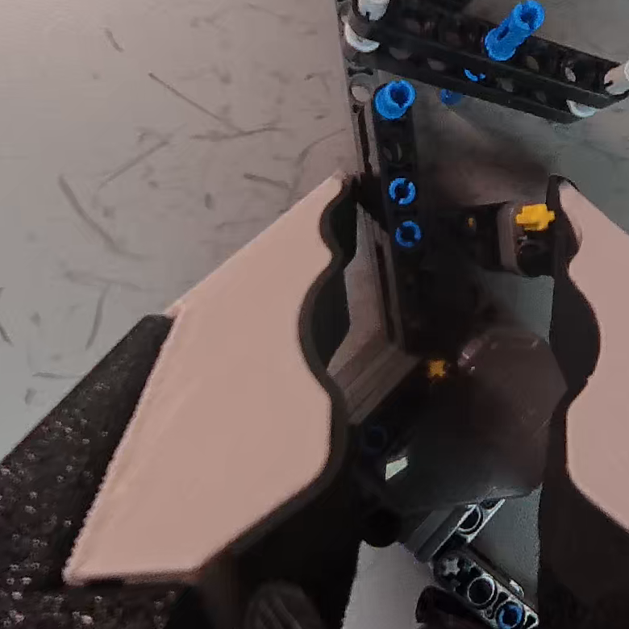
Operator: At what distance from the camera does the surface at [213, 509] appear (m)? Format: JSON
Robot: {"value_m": 0.074}
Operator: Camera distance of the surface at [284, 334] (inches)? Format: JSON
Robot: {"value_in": 3.7}
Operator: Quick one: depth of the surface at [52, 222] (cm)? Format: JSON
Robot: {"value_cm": 17.1}
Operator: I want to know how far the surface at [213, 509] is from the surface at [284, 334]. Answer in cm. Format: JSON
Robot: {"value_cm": 2.8}
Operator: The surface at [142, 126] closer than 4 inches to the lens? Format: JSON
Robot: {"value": false}
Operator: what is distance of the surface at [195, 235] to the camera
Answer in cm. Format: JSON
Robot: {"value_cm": 16.5}
